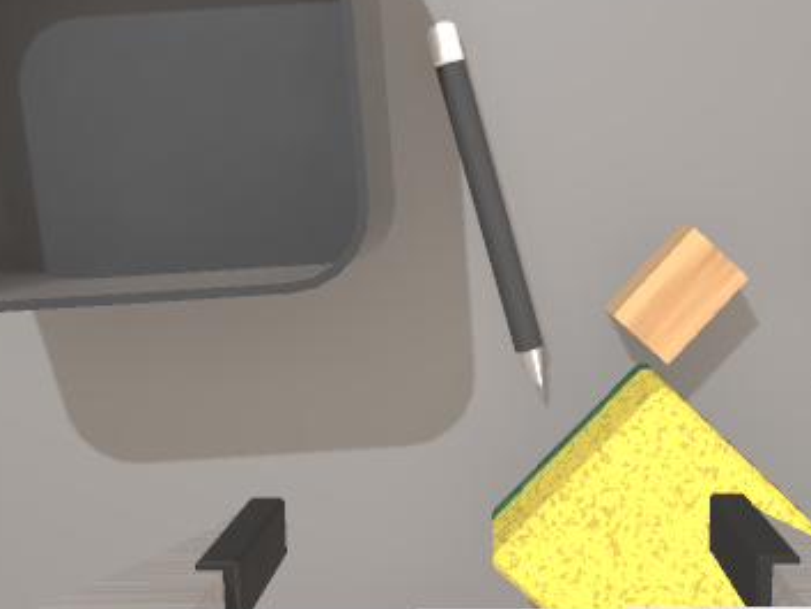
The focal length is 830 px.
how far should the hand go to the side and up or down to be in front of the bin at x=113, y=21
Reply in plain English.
Go 10.9 cm to the left and 10.7 cm up.
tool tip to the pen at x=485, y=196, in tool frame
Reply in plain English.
0.3 cm to the left, 5.8 cm up and 10.4 cm forward to get there.
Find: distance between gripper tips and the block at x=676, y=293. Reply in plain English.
Estimated at 11.3 cm.
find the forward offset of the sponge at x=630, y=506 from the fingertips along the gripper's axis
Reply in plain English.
The sponge at x=630, y=506: 8.0 cm.
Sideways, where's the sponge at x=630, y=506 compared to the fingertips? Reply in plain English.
Best guess: 3.7 cm to the right.
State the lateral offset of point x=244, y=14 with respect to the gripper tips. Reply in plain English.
Roughly 7.2 cm to the left for point x=244, y=14.
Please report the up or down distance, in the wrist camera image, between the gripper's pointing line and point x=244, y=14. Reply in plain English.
I'd say 10.9 cm up.
